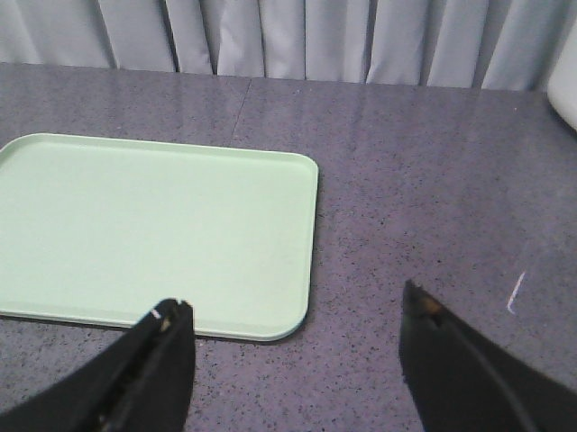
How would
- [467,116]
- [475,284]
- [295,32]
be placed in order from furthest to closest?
[295,32] > [467,116] > [475,284]

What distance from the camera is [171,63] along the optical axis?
74.8 centimetres

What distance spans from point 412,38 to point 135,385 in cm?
70.0

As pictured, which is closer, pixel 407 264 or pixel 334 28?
pixel 407 264

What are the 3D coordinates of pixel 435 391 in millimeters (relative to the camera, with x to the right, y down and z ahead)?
(31, 38, 92)

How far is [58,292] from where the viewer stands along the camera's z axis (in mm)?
377

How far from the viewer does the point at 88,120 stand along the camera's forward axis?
616 millimetres

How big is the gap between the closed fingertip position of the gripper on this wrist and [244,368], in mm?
235

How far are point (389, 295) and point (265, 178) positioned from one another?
204 mm

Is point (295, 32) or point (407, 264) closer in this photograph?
point (407, 264)

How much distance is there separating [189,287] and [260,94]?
0.399m

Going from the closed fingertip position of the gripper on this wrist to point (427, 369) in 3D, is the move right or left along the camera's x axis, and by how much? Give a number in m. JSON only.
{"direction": "right", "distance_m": 0.028}

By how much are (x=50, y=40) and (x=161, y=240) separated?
20.20 inches

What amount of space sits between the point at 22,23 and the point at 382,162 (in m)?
0.624

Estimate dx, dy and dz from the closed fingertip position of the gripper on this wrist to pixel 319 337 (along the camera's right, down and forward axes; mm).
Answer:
(24, 73, 237)

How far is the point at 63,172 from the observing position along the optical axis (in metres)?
0.512

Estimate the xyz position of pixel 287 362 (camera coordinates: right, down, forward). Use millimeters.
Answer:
(1, 118, 336)

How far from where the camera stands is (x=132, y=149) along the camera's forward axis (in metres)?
0.552

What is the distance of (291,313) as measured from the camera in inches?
14.40

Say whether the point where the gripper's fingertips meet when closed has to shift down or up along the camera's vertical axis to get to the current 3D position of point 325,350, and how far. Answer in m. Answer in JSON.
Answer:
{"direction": "down", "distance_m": 0.080}

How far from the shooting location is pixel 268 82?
73.1cm

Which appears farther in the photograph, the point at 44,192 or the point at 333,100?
the point at 333,100

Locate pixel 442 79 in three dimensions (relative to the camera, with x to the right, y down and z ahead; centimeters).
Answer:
(25.3, -20.3, 72.2)

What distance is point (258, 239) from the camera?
435 millimetres

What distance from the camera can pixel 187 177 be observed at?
0.511 meters

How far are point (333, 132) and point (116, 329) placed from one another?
37.8 cm

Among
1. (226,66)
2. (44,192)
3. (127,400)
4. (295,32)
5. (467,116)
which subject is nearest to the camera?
(127,400)
